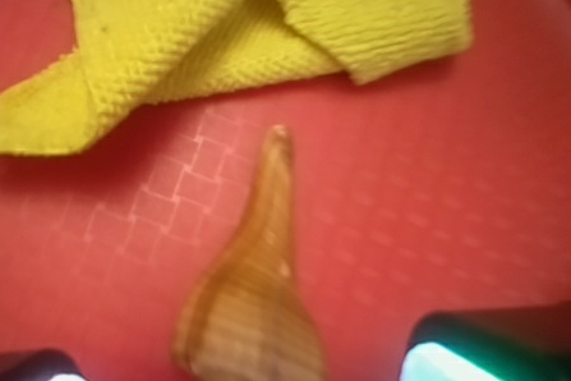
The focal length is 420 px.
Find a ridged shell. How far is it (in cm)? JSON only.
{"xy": [249, 356], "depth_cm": 7.8}
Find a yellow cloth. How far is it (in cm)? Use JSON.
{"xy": [236, 1], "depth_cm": 9.3}
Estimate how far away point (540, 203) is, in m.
0.12
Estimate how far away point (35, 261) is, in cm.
10.0
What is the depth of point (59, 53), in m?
0.11
